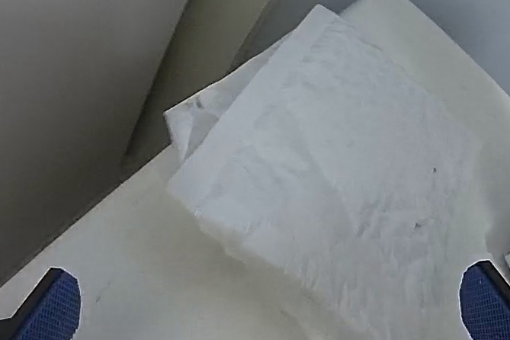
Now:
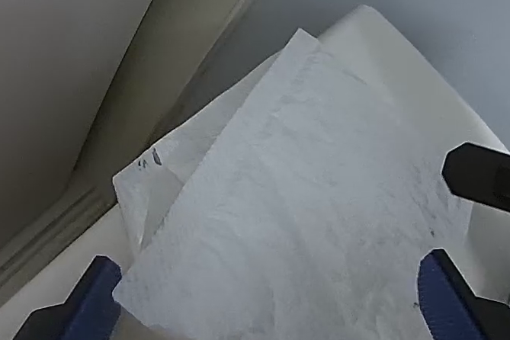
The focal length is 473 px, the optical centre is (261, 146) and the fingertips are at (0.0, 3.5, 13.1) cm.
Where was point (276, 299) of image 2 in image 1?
[297, 211]
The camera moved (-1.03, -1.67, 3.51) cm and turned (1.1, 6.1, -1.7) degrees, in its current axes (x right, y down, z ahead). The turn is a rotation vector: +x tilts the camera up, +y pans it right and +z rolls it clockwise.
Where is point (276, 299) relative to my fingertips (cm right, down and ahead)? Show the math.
Match in image 1: (297, 211)
Lens distortion: small
With the camera's turn undone = (297, 211) rotated by (-1.1, -6.1, 1.7) degrees = (245, 220)
Disparity in y = 220 - 299 = -79 px
Pixels from centre = 220 - 146 = 74 px
Depth = (focal length × move down - pixels from centre × move ahead) / disparity = (473 × (-1.67) - 74 × 3.51) / (-79) = (-789.91 - 259.74) / (-79) = -1049.65 / (-79) = 13.3 cm
Right of the camera ≈ 0.4 cm
Down from the camera ≈ 4.5 cm
Offset = (right, down, depth) - fingertips = (0.4, 4.5, 13.3) - (0.0, 3.5, 13.1) = (0.4, 1.0, 0.2) cm
Would closing now pinch that exact spot? maybe
